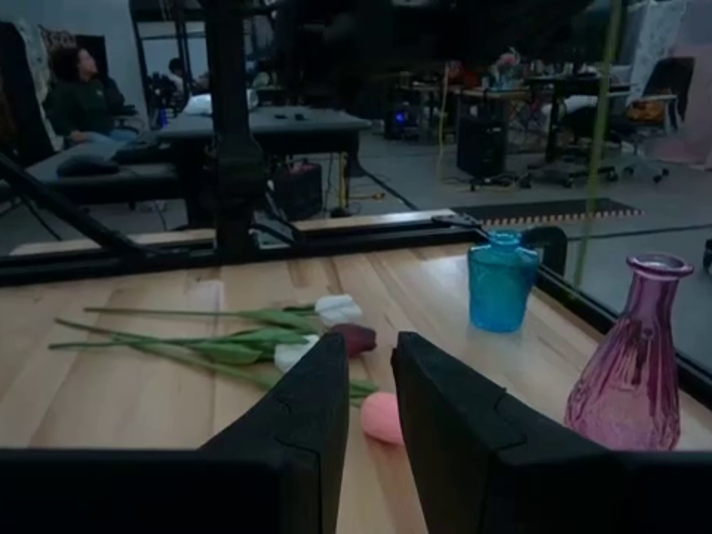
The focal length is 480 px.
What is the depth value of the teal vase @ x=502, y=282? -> 47.0 centimetres.
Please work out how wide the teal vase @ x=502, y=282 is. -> 6.5 centimetres.
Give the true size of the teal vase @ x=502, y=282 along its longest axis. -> 10.2 centimetres.
